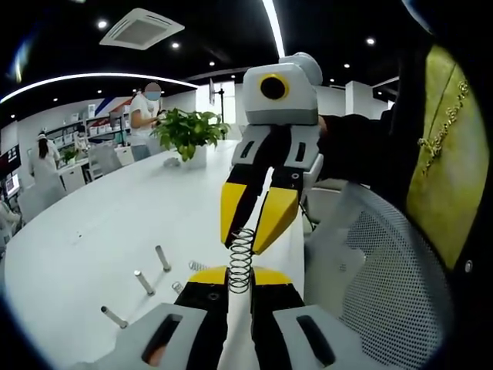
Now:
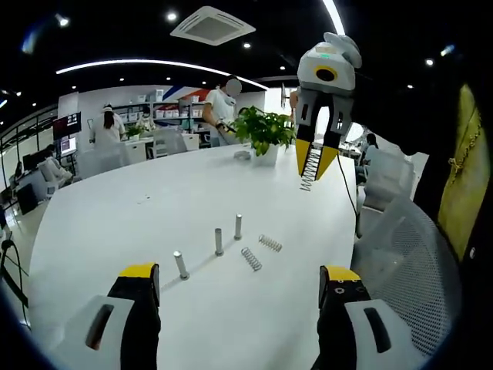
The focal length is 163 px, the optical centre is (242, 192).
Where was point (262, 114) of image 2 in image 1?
[185, 115]
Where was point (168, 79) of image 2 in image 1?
[99, 91]
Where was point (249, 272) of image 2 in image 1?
hidden
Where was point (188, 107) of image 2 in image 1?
[119, 119]
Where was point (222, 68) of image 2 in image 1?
[151, 73]
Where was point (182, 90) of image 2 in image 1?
[113, 102]
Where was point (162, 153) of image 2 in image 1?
[98, 174]
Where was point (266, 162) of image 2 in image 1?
[196, 165]
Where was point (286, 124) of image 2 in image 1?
[211, 121]
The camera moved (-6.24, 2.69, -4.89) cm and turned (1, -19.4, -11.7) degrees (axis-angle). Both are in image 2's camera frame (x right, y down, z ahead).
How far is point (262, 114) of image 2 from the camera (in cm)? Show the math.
Same point in image 1: (185, 115)
Lens distortion: too large to triangulate
Estimated depth: about 82.7 cm
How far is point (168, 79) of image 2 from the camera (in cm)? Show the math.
Same point in image 1: (99, 91)
Lens distortion: too large to triangulate
Estimated depth: about 408.3 cm
